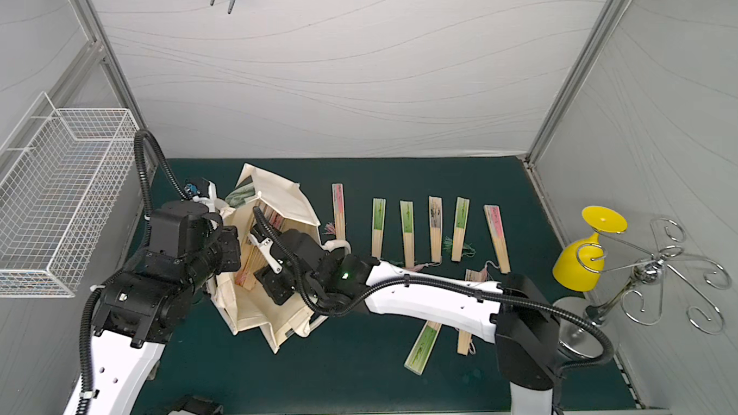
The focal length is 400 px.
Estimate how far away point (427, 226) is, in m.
1.073
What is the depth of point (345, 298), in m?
0.577
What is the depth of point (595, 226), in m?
0.743
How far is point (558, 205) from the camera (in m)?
1.180
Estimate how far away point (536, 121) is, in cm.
118.8
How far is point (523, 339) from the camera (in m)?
0.457
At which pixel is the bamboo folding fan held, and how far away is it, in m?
(378, 205), 1.124 m
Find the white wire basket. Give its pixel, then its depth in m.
(82, 161), 0.792 m
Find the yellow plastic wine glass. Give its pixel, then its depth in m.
(578, 265), 0.687 m
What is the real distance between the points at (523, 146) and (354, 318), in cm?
94.4
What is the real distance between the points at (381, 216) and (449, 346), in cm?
37.4
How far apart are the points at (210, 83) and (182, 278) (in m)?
0.710
